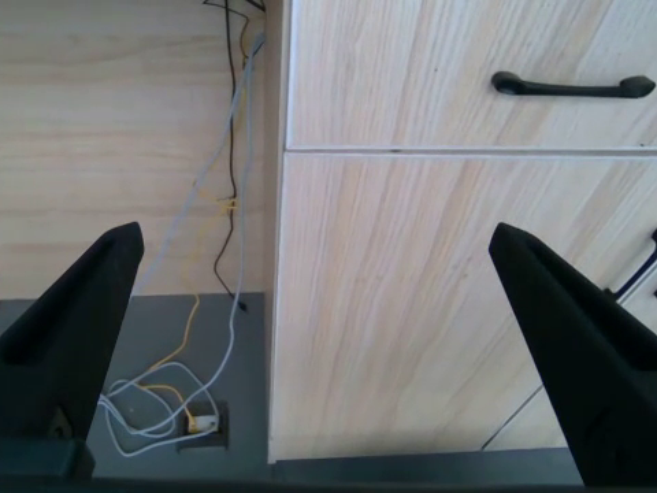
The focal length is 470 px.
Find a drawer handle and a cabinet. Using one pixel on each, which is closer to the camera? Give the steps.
Drawer handle: pixel (572, 86), depth ≈ 32.5 cm
Cabinet: pixel (397, 301), depth ≈ 52.4 cm
Depths: 32.5 < 52.4
Closer to the camera: drawer handle
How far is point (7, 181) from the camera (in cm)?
100.7
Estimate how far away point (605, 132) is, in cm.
36.7
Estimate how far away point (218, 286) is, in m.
1.27
